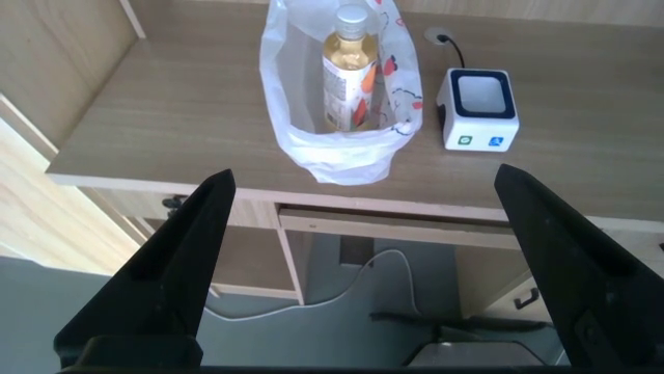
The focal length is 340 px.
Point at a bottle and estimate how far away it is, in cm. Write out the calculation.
Position in the image: (351, 46)
Edges: (323, 68), (376, 68)
Span in pixels = 376 − 323 = 53 px
Real span ≈ 6.5 cm
Distance from the camera = focal length × real span / span in pixels = 340 × 6.5 / 53 = 41.7 cm
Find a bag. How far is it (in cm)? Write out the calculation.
Position in the image: (347, 157)
Edges: (265, 92), (421, 92)
Span in pixels = 421 − 265 = 156 px
Real span ≈ 18.6 cm
Distance from the camera = focal length × real span / span in pixels = 340 × 18.6 / 156 = 40.5 cm
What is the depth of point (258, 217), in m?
0.547
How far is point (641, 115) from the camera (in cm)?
54.5
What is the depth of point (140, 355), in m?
0.065
